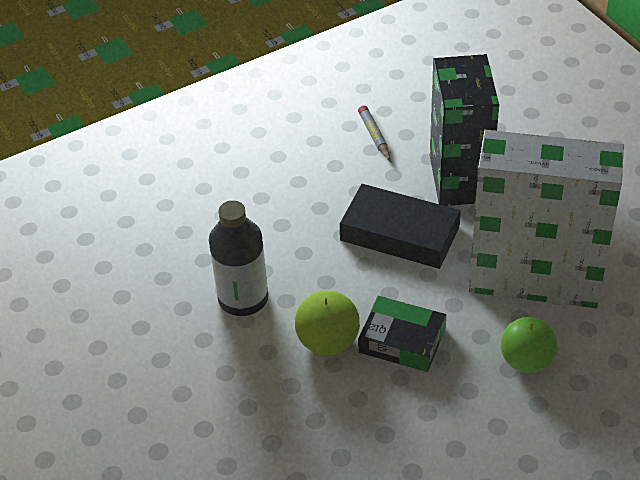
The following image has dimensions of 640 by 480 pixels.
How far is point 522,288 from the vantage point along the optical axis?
1493 millimetres

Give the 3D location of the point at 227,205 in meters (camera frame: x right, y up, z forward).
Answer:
(-0.104, 0.039, 1.420)

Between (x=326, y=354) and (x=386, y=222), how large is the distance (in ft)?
0.673

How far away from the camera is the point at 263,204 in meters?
1.630

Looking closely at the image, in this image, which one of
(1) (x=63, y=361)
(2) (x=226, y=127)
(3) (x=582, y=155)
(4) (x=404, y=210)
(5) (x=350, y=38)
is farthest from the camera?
(5) (x=350, y=38)

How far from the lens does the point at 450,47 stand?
182.5 centimetres

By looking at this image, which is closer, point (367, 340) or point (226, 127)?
point (367, 340)

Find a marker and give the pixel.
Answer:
(374, 131)

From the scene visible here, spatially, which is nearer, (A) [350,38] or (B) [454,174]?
(B) [454,174]

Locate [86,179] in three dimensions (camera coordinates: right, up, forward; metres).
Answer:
(-0.310, 0.080, 1.672)

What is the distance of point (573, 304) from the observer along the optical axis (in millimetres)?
1497

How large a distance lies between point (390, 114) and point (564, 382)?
488 millimetres

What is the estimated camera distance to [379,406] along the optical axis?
1.414m

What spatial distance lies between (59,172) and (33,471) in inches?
18.20

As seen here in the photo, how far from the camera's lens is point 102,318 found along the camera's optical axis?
1514mm

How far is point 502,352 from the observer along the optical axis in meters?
1.423

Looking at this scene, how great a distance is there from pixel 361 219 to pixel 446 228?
0.105 metres

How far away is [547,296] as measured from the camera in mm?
1495
